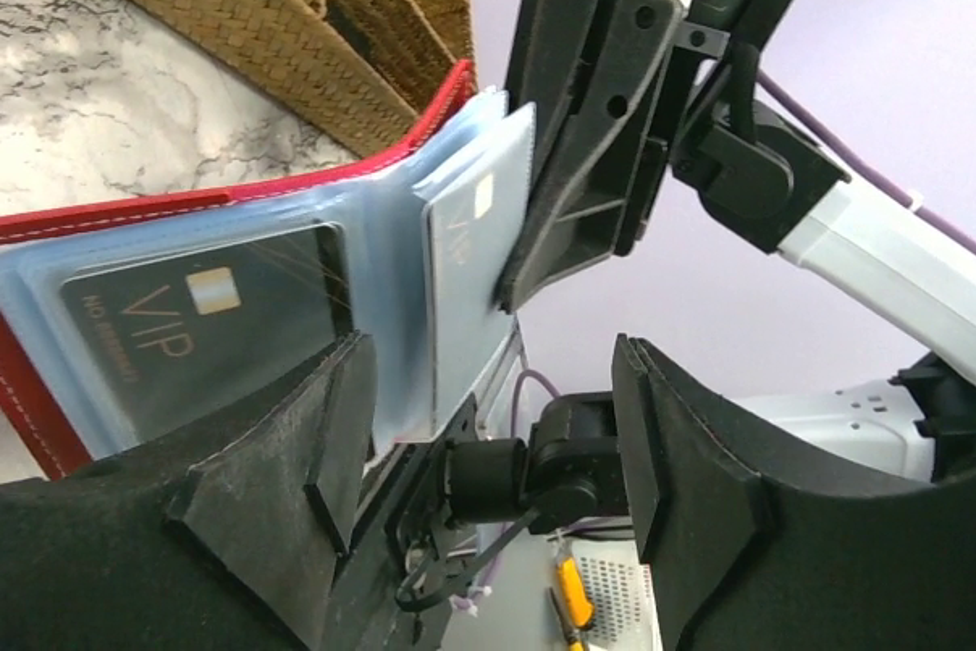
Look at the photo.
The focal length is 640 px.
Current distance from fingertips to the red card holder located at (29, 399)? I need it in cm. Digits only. 9.9
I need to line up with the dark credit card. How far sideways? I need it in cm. 6.5 to the left
